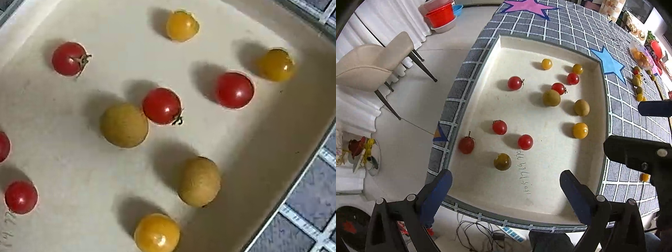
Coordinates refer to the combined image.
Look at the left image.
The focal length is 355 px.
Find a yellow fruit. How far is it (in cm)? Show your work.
Location: (157, 235)
Edges: (138, 222), (175, 248)
Size in the image = sqrt((175 - 138)**2 + (248 - 222)**2) = 45 px
Real size ~ 2.4 cm
Depth = focal length * real size / size in the image = 355 * 2.4 / 45 = 18.9 cm
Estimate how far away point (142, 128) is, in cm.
19.4
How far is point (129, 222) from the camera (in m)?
0.206
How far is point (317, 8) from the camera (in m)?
0.203
